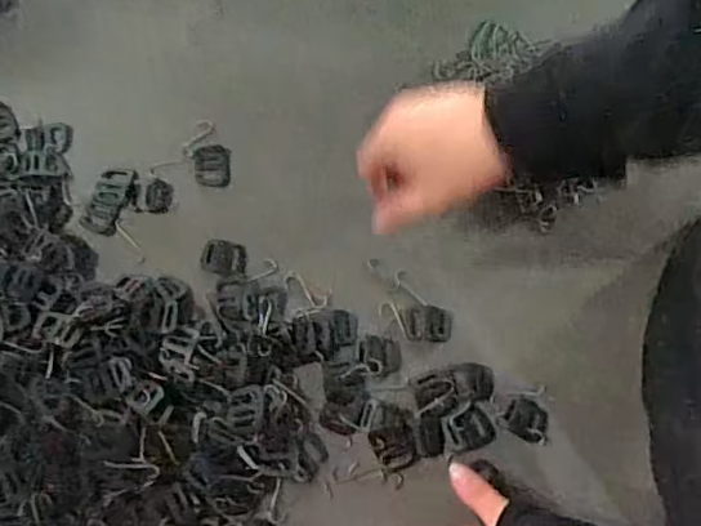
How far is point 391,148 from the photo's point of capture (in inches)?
17.32

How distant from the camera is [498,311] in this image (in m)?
0.526

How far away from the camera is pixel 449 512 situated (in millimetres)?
487

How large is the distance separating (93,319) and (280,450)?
160mm

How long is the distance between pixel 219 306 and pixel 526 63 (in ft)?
1.003

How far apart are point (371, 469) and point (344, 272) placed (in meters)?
0.142

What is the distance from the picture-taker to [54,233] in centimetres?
53.5

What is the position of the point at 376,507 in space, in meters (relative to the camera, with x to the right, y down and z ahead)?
(0.018, 0.166, 0.490)

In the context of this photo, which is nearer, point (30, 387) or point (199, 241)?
point (30, 387)

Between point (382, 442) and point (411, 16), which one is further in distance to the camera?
point (411, 16)

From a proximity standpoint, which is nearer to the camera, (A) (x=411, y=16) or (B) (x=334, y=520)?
(B) (x=334, y=520)

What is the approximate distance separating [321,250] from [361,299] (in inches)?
1.95

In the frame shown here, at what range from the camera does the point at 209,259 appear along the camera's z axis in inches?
21.11

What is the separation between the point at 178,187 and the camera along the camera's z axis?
0.555 metres

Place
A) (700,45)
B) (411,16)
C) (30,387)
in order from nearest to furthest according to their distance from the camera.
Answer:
(700,45), (30,387), (411,16)

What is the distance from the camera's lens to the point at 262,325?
1.711 feet

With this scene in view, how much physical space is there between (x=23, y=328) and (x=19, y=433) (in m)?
0.071

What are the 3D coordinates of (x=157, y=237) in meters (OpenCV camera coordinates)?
(-0.145, -0.019, 0.541)

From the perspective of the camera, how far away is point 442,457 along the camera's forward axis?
1.635ft

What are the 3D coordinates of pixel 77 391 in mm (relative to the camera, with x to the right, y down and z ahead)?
(-183, 86, 483)

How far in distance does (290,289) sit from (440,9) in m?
0.264

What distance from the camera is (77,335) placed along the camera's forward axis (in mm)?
496

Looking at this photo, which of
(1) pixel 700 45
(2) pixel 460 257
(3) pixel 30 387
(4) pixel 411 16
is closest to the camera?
(1) pixel 700 45
